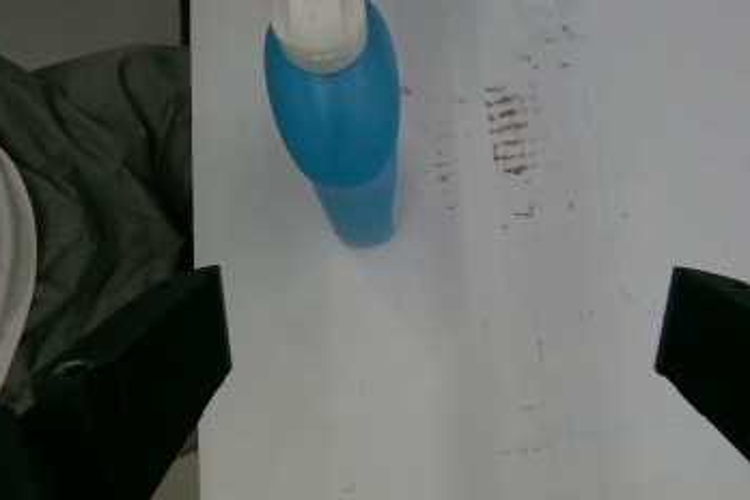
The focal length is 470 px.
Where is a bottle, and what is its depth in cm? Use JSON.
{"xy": [330, 52], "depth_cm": 16.4}
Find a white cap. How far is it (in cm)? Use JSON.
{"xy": [317, 26], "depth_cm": 15.9}
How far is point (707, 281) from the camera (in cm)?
8.6
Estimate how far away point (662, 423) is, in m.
0.315
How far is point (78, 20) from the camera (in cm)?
107.7
